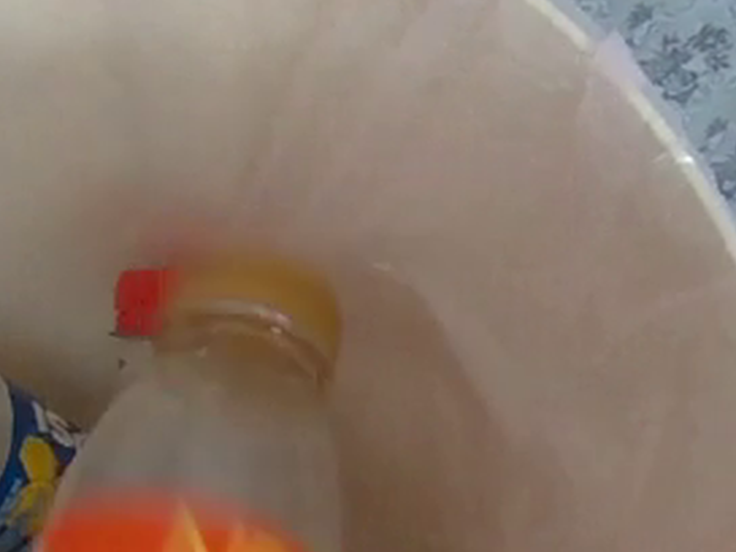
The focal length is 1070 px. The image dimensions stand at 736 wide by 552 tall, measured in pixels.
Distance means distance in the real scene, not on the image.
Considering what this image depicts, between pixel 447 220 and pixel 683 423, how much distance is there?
0.233ft

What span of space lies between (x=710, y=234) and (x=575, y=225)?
30mm

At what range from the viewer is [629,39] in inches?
17.67

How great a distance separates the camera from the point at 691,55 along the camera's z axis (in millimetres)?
459

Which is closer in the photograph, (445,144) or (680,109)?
(445,144)

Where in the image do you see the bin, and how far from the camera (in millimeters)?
(599,347), 192 millimeters

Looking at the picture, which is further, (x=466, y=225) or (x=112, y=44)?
(x=112, y=44)

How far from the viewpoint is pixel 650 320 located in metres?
0.18

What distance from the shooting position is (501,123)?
0.648 feet

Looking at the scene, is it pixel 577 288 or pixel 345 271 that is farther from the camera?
pixel 345 271

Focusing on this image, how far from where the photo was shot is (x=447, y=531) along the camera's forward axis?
0.29m

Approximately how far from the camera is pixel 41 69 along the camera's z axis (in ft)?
0.82

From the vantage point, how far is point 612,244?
7.14 inches

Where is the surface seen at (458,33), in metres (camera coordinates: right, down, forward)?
(0.016, -0.043, 0.197)

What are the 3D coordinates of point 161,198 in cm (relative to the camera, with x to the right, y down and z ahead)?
(-5.5, -2.0, 28.2)

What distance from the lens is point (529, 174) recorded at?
0.643 ft

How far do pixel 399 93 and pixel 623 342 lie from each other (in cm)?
6.8

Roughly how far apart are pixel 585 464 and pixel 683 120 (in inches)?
12.54
